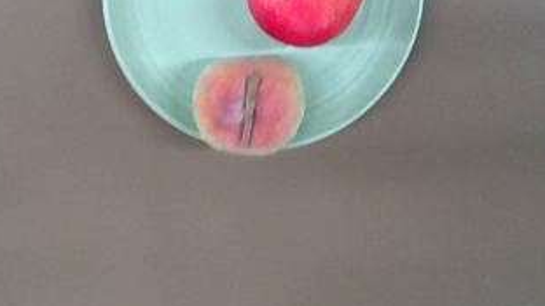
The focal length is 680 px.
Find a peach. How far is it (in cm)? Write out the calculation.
Pixel: (247, 100)
Endpoints: (193, 105), (303, 105)
Size in the image = 303 - 193 = 110 px
True size: about 7.4 cm
Distance = focal length * true size / size in the image = 680 * 7.4 / 110 = 45.7 cm
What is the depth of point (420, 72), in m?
0.51
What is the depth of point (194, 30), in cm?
49.6
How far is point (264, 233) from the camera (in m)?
0.55
